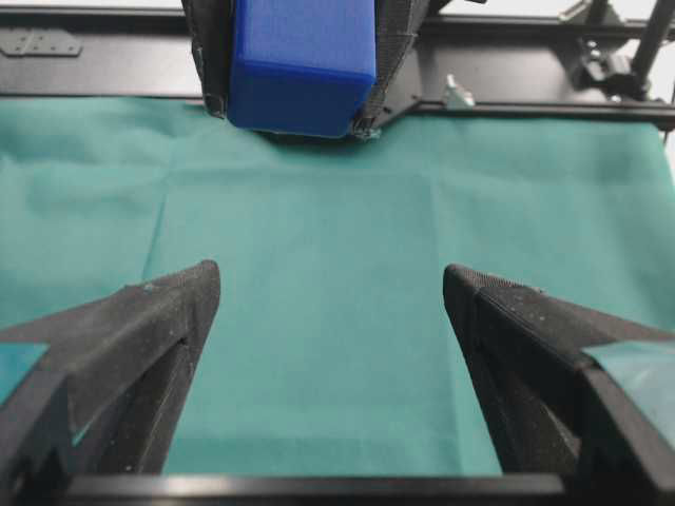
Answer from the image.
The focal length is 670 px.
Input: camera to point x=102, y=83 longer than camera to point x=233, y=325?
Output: yes
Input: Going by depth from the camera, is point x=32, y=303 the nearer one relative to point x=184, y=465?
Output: no
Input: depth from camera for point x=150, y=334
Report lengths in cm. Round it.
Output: 12 cm
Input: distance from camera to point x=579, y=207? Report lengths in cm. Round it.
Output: 61 cm
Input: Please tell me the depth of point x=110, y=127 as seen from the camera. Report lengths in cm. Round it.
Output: 66 cm
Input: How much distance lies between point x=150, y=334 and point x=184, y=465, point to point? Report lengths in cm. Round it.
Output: 35 cm
